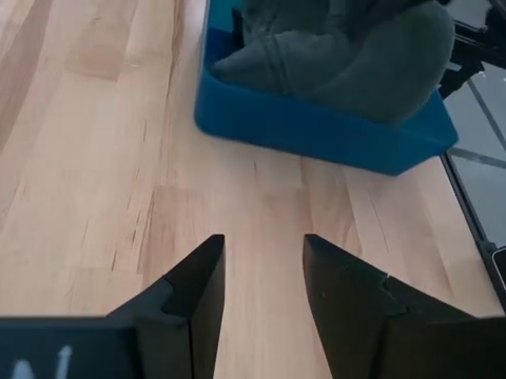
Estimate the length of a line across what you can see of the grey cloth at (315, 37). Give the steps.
Physical span ≈ 19.5 cm
Edges: (244, 18), (442, 71)
Span in the image = √((442 - 244)² + (71 - 18)²) = 205 px
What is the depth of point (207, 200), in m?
0.284
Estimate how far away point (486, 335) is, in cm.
3.8
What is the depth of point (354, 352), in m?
0.070
